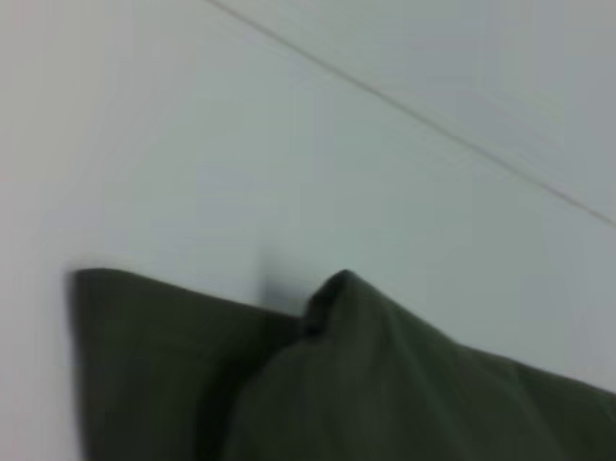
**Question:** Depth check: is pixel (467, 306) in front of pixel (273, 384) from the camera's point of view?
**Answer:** No.

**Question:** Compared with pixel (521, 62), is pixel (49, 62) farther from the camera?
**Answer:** No.

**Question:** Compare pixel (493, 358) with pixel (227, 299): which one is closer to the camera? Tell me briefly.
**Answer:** Comparing pixel (493, 358) with pixel (227, 299), the nearer to the camera is pixel (227, 299).

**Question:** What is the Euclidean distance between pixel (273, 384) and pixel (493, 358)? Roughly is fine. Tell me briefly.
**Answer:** Taking depth into account, pixel (273, 384) and pixel (493, 358) are 13 centimetres apart.

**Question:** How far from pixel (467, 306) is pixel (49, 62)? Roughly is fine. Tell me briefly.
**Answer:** Taking depth into account, pixel (49, 62) and pixel (467, 306) are 19 centimetres apart.

